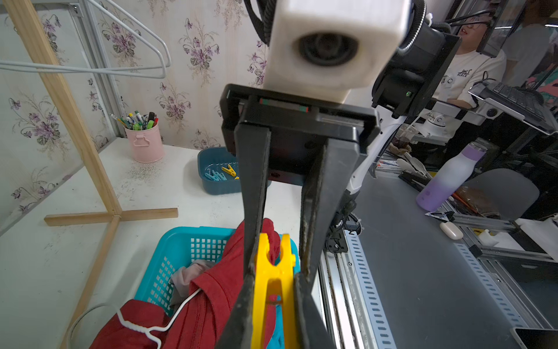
Q: Depth difference? the spot at (384, 252) vs. the spot at (216, 329).
A: About 32.4cm.
Q: Give the depth of the spot at (76, 186) relative to the camera.
A: About 53.7cm.
Q: What is the distance between the camera and the spot at (249, 271)?
A: About 9.2cm.
